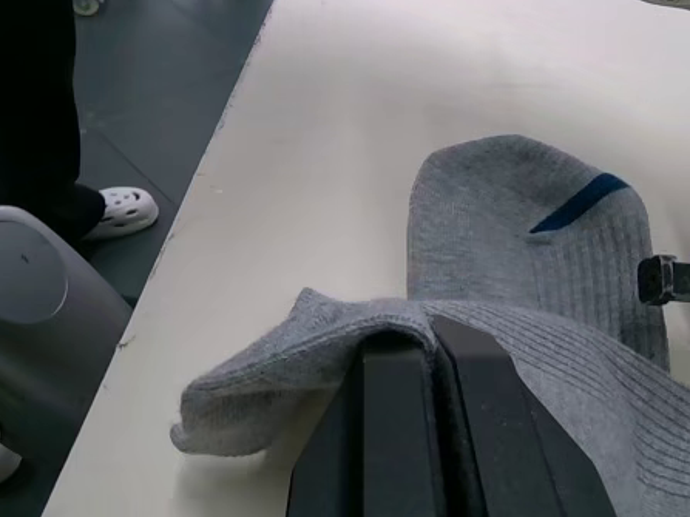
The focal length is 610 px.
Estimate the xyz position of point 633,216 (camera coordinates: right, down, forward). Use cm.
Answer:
(9.0, -1.3, 18.4)

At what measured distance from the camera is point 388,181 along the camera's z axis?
0.681 feet

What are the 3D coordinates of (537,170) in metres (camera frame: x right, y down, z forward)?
(0.064, -0.029, 0.199)

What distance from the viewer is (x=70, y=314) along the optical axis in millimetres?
345

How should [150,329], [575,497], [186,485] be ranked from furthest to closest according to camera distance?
[150,329] → [186,485] → [575,497]

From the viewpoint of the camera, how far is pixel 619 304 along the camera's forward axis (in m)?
0.174

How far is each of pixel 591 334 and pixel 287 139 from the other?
0.400 feet

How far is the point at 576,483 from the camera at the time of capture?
0.201ft

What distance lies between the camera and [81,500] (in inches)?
5.02

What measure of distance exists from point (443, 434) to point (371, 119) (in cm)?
17.8

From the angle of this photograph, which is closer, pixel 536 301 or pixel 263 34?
pixel 536 301

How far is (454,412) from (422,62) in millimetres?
225

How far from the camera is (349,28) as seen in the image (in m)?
0.279

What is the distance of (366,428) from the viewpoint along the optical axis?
0.213 feet

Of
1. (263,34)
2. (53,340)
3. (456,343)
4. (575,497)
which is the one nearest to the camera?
(575,497)

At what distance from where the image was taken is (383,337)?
83 millimetres

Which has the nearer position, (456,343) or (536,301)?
(456,343)

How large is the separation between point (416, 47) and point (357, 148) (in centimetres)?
8.6

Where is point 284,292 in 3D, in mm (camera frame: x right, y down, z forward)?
(-17, 10, 172)

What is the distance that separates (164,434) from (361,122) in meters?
0.137

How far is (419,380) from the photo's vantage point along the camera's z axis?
7.2 centimetres

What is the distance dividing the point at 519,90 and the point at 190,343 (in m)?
0.185
